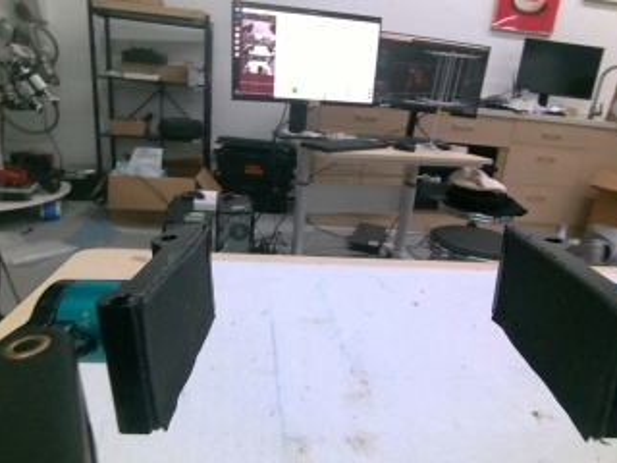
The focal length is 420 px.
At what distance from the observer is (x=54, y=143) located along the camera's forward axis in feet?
9.929

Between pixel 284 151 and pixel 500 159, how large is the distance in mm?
1511

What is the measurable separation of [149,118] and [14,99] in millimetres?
909

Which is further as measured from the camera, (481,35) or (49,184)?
(481,35)

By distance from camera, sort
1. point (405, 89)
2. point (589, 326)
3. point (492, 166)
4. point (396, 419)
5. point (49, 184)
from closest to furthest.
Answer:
point (589, 326) < point (396, 419) < point (405, 89) < point (49, 184) < point (492, 166)

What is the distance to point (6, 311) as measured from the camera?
1545 mm

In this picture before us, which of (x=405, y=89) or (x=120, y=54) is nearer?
(x=405, y=89)

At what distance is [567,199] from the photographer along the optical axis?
3066mm

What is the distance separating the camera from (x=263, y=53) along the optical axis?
169.0 centimetres

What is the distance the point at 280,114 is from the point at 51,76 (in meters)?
1.517

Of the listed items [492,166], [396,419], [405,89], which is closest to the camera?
[396,419]

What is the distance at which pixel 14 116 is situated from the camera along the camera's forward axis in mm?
2888

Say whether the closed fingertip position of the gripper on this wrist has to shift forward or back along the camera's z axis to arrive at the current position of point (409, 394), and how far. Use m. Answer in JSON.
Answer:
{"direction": "forward", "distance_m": 0.172}

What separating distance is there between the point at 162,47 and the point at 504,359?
325.8cm

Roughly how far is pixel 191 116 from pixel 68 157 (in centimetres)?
93.4

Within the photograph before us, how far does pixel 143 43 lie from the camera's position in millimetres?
2985

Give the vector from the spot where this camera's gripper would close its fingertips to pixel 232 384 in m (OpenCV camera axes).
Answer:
(-0.062, 0.095, 0.167)

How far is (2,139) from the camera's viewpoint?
9.091ft

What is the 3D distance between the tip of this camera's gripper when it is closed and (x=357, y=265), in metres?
0.393

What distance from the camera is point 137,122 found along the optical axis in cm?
292.4

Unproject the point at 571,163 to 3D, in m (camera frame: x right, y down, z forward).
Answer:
(1.905, -0.496, 2.981)

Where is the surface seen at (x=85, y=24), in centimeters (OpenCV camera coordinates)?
(-153.2, -142.8, 288.0)

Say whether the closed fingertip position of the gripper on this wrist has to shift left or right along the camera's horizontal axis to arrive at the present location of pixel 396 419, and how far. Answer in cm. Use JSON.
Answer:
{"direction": "right", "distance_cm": 4.4}

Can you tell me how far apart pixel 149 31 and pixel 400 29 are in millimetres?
1829

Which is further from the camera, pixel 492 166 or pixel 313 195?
pixel 492 166

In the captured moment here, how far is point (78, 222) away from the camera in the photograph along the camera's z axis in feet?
8.152

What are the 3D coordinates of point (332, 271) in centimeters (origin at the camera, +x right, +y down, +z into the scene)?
(2.7, 4.5, 47.5)
